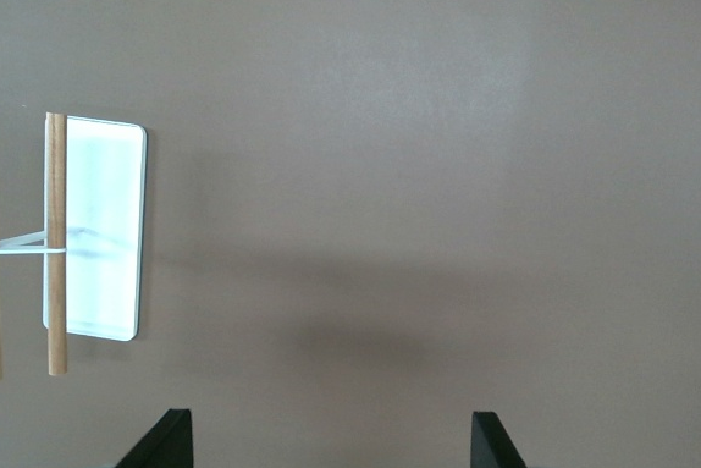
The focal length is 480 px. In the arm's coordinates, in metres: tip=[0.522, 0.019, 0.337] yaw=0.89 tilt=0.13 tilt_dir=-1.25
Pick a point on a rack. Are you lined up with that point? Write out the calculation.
Rack: at (58, 188)
Where the gripper would land: (376, 237)
Offset right in the picture ~ -0.270 m
Offset up in the picture ~ 0.066 m
Picture right, in the arm's axes = (cos(yaw), sin(yaw)) = (cos(0.89), sin(0.89)) = (0.629, 0.777)
Picture up, in the arm's axes = (-sin(yaw), cos(yaw)) = (-0.777, 0.629)
Move = offset right * picture right + offset up * picture up = -0.270 * (0.629, 0.777) + 0.066 * (-0.777, 0.629) = (-0.221, -0.168) m
New position = tip + move = (0.522, 0.019) + (-0.221, -0.168) = (0.301, -0.149) m
Length of the move = sqrt((-0.221)**2 + (-0.168)**2) = 0.278 m
Lined up (within 0.02 m)? 0.278 >= 0.02, so no
